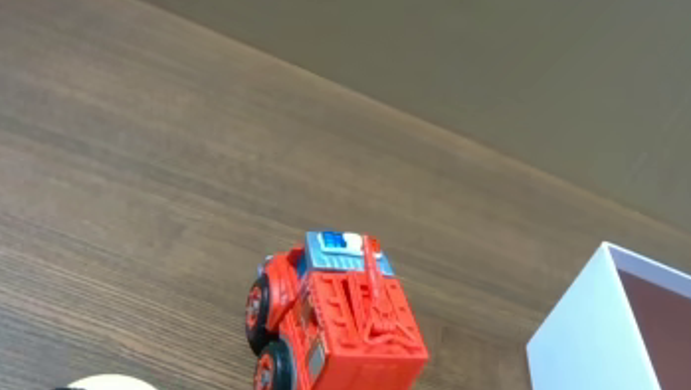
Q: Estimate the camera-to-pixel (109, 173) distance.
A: about 15.7 inches
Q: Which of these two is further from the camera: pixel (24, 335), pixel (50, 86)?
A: pixel (50, 86)
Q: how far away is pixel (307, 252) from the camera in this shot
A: about 11.6 inches
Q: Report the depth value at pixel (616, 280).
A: about 13.1 inches
